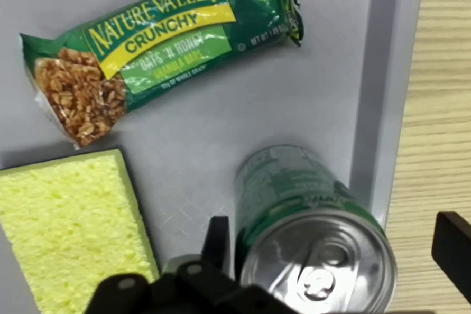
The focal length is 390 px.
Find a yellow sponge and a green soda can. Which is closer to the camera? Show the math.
Yellow sponge: pixel (72, 233), depth ≈ 21.0 cm
Green soda can: pixel (315, 238), depth ≈ 12.8 cm
Depths: 12.8 < 21.0
Closer: green soda can
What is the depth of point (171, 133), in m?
0.215
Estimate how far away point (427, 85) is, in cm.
21.8
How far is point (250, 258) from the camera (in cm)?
12.8
